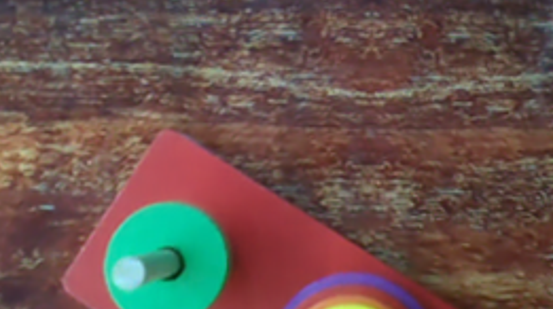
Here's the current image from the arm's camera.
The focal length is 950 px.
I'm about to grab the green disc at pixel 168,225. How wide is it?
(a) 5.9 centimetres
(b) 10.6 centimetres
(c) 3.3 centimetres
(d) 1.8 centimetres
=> c
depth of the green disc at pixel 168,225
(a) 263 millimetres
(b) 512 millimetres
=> a
